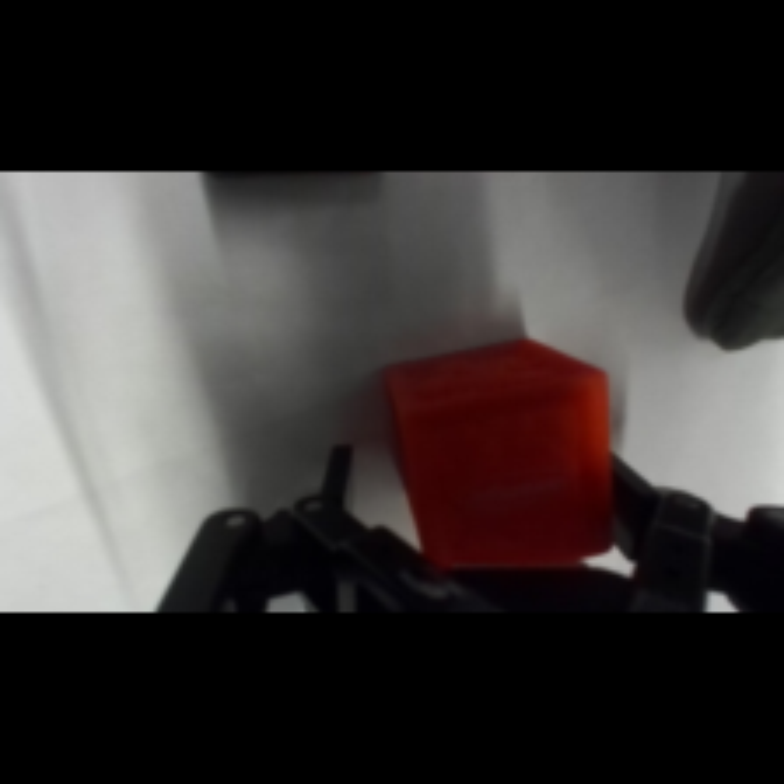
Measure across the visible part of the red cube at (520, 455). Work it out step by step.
True size ≈ 5.4 cm
Edges: (405, 474), (605, 442)
Size in pixels = √((605 − 405)² + (474 − 442)²) = 203 px
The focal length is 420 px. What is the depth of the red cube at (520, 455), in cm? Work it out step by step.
Distance from the camera = focal length × true size ÷ size in pixels = 420 × 5.4 ÷ 203 = 11.2 cm
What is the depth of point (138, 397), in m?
0.143
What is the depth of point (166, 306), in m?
0.136
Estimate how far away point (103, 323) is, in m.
0.136
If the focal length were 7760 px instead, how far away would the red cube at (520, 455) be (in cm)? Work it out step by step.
Distance from the camera = focal length × true size ÷ size in pixels = 7760 × 5.4 ÷ 203 = 206.4 cm
